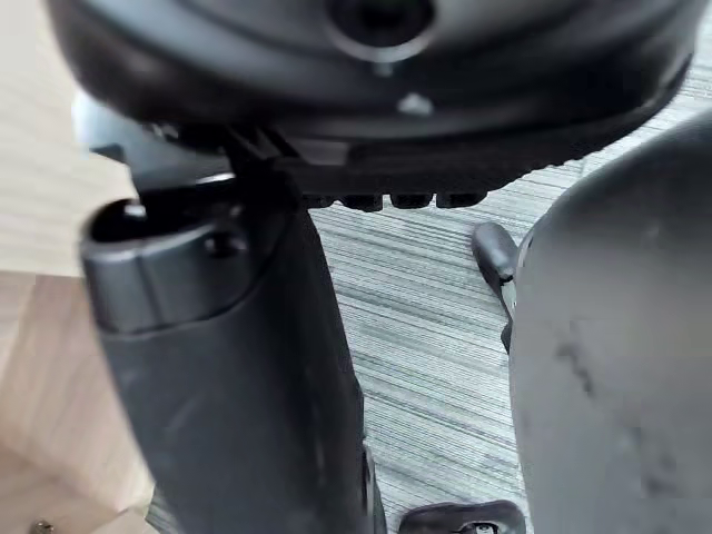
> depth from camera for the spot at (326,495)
Close to 6.4 cm.
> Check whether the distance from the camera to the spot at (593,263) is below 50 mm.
No
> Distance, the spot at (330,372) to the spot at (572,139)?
6.0 cm
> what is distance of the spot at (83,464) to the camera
About 59.5 cm from the camera.
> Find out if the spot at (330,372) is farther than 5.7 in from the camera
No
